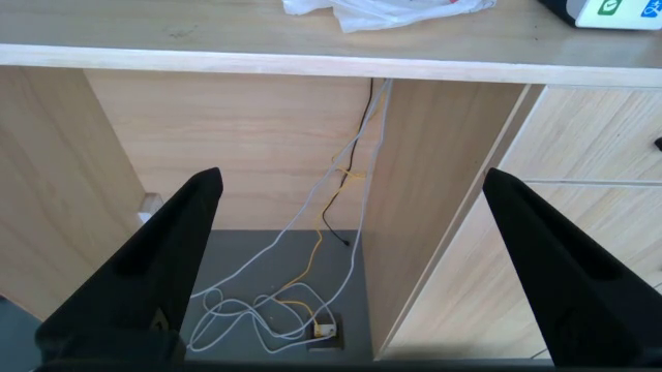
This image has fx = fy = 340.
### How far from the camera would you say the spot at (629, 94) is in mm? Digits only.
307

### How far from the camera would you say the spot at (304, 97) is in mm? Digits only.
882

### How far from the camera would you say the spot at (513, 55) is in mm? Digits only.
300

